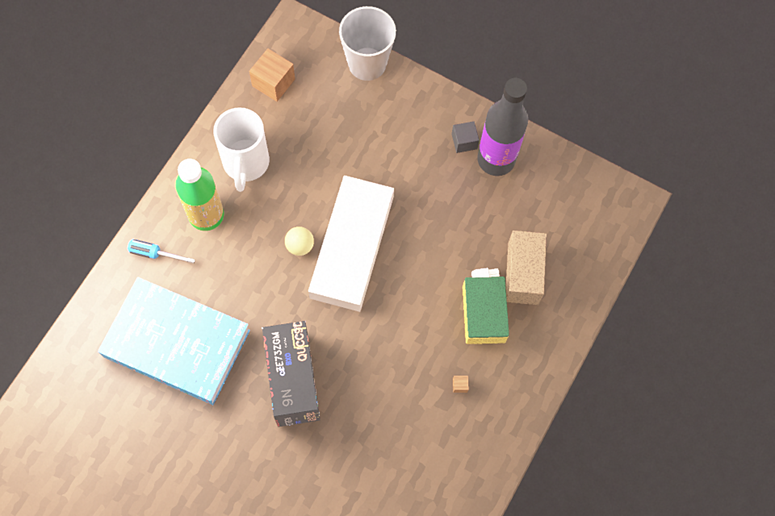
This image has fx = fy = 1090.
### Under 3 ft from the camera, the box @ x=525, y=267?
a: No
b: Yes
a

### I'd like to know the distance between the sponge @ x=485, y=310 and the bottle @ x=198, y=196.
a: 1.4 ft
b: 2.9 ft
a

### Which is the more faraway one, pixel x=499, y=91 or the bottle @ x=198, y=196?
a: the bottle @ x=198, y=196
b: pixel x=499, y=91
b

